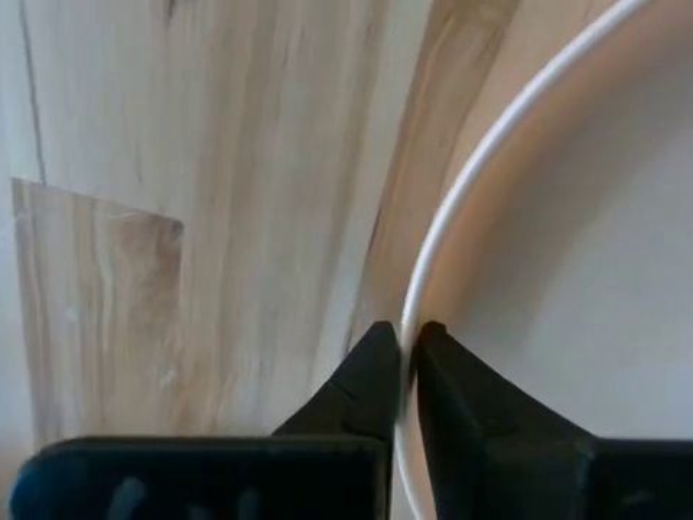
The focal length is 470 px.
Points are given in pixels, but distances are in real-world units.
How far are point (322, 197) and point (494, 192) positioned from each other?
38 millimetres

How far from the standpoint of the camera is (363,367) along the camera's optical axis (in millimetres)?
80

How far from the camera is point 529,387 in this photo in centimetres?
11.5

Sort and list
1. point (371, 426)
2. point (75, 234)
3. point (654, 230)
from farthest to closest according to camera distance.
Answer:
point (75, 234) > point (654, 230) > point (371, 426)

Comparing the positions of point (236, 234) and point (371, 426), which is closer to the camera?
point (371, 426)

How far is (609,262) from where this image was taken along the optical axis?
101 millimetres

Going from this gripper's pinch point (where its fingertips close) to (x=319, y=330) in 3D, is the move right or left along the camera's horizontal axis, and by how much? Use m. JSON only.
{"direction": "left", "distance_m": 0.022}

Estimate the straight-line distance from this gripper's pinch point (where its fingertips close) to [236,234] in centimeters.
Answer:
4.9

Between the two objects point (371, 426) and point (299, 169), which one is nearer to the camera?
point (371, 426)

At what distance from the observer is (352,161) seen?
103 mm

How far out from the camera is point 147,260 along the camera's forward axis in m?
0.121

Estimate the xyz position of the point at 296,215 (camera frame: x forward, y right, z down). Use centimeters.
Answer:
(11.0, -1.2, -1.0)

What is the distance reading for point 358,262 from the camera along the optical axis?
0.113 m

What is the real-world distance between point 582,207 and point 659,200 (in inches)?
0.61

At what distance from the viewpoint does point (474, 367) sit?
8.0cm

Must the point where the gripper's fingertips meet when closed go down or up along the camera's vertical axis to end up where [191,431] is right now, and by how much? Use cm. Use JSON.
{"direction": "down", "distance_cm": 3.2}

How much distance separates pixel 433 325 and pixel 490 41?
60 millimetres

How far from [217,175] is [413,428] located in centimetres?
7.2

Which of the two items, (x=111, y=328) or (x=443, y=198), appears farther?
(x=111, y=328)

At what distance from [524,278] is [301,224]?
0.175ft

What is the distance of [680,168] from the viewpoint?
92 millimetres

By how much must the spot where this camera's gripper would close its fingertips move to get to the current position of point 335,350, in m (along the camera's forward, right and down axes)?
(0.015, -0.018, 0.004)

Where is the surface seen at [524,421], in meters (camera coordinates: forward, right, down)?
(0.062, 0.024, 0.022)

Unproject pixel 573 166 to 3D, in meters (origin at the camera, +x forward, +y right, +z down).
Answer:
(0.095, 0.047, -0.019)

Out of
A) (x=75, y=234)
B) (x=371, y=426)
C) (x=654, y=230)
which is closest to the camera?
(x=371, y=426)

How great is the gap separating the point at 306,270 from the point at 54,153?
0.066m

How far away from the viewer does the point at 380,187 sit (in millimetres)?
105
